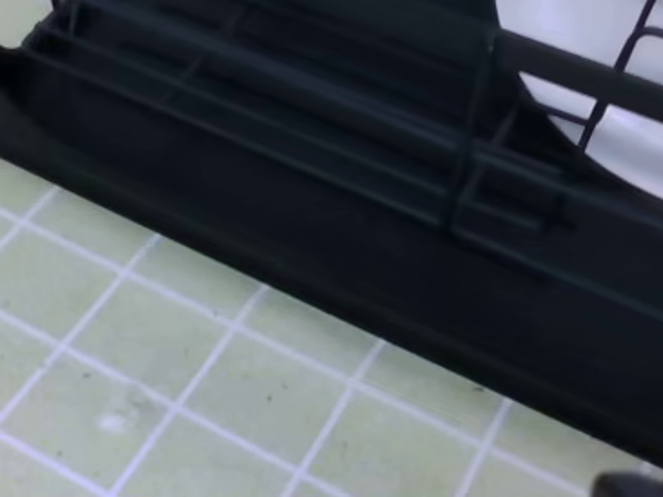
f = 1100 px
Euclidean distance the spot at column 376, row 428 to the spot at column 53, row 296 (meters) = 0.125
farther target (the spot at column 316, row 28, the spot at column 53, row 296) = spot at column 316, row 28
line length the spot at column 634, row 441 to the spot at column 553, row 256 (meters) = 0.073
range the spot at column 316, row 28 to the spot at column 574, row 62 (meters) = 0.176
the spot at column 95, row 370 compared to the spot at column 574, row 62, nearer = spot at column 574, row 62
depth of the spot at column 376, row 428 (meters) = 0.377
